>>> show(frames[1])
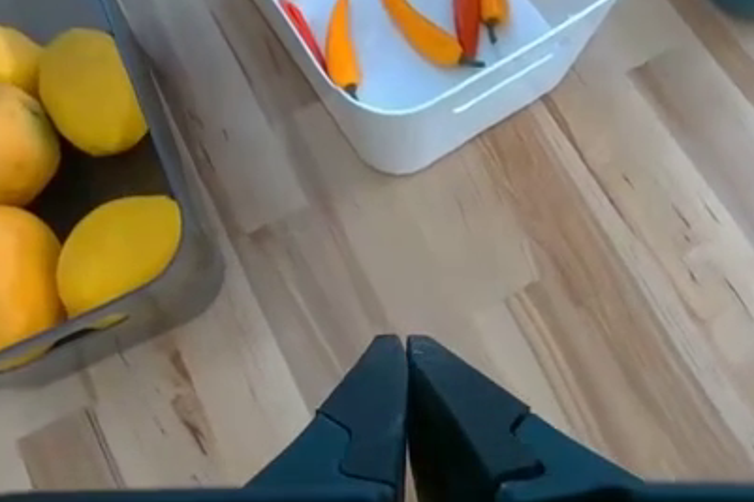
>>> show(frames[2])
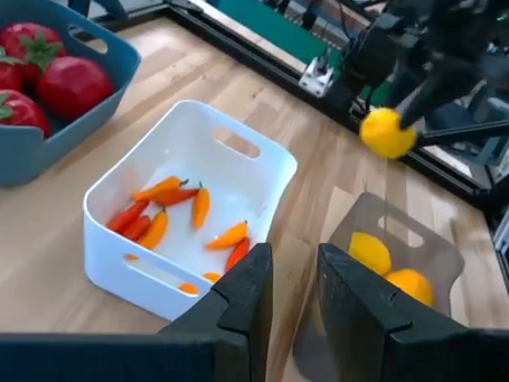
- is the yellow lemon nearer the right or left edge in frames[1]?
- left
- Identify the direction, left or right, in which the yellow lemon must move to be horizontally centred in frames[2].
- left
